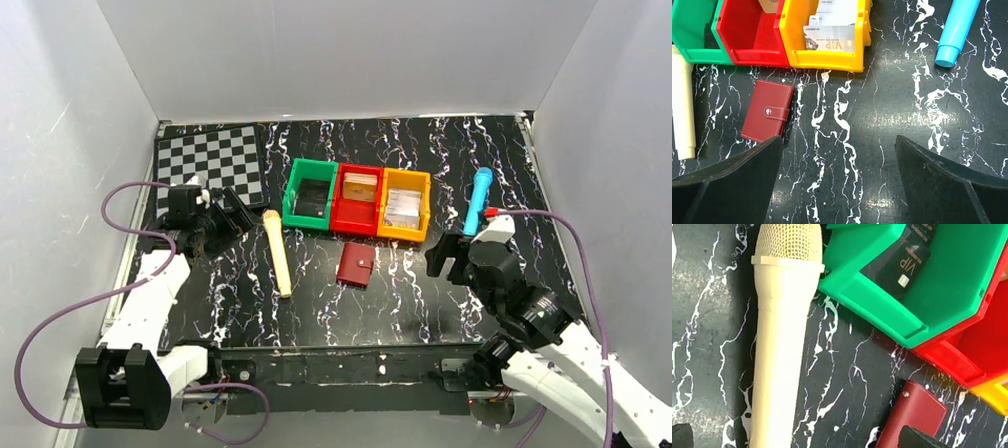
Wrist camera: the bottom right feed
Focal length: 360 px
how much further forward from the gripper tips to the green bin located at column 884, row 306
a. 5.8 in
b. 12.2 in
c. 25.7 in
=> a
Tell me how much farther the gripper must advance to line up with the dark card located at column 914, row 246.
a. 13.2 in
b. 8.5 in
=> b
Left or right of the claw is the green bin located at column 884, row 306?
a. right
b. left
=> a
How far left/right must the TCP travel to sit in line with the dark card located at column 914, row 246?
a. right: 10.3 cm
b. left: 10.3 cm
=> a
